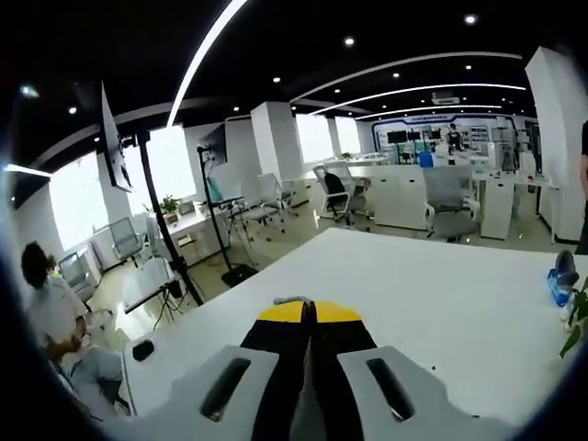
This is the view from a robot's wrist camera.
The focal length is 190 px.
Q1. Straight-line distance, the point at column 399, row 233 to the point at column 282, row 202 (meters)?
A1. 2.07

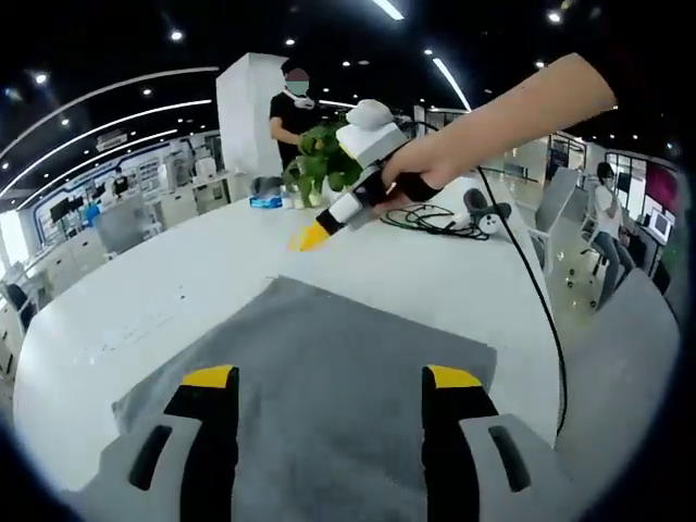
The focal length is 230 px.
Q2. Straight-line distance, the point at column 275, row 74 to the point at column 274, row 221 (meters)?
A2. 3.23

